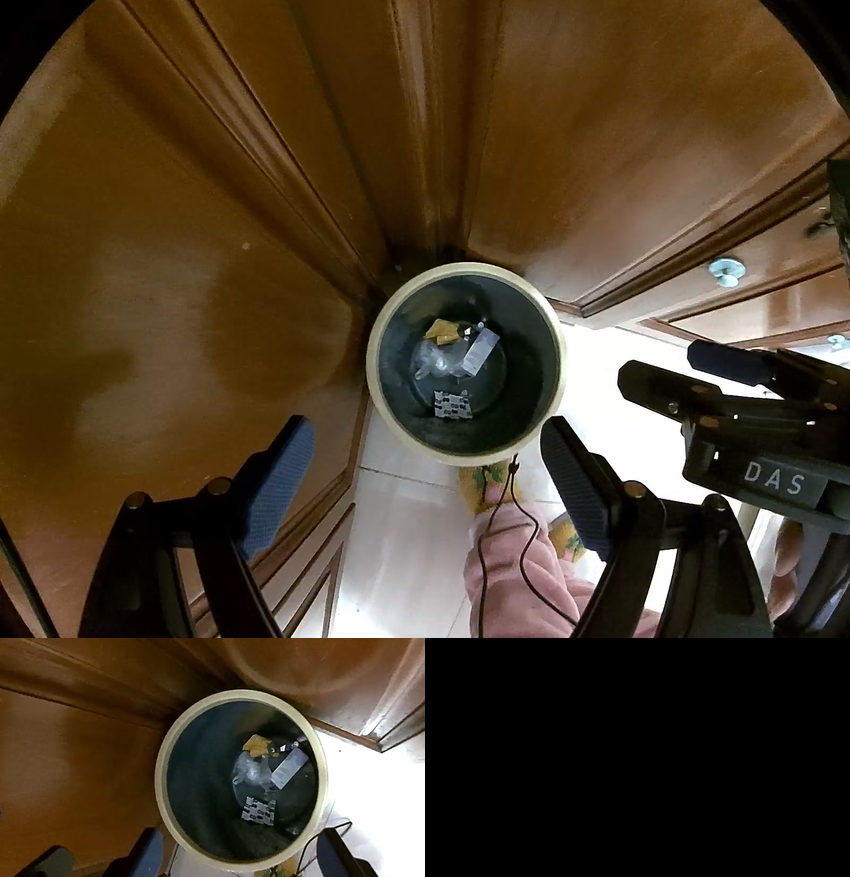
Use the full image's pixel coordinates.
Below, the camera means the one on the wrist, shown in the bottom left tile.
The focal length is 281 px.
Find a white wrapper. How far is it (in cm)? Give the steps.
Position in the image: (287, 770)
Opposite edges: (274, 783), (302, 752)
Size in the image = √((302 − 274)² + (783 − 752)²) = 42 px
Physical size ≈ 8.1 cm
Distance = focal length × physical size ÷ size in the image = 281 × 8.1 ÷ 42 = 54.2 cm
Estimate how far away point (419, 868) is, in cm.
45.8
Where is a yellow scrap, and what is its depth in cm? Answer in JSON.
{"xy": [256, 743], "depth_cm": 53.2}
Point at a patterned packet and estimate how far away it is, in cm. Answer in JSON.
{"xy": [259, 811], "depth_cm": 55.1}
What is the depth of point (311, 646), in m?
0.166
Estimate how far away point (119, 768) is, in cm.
35.0
